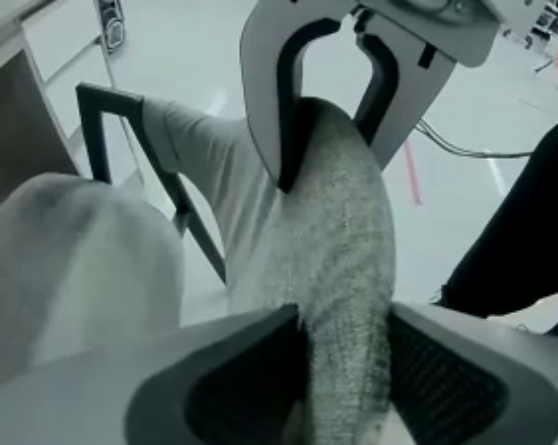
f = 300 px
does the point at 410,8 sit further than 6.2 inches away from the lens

No.

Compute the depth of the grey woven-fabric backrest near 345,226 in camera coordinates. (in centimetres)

~11.2 centimetres.

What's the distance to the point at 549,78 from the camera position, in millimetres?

~2056 millimetres.

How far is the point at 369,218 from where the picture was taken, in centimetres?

~11.1 centimetres.

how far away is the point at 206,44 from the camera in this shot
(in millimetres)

~1592 millimetres.

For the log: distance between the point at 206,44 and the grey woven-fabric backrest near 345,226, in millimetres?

~1881 millimetres.

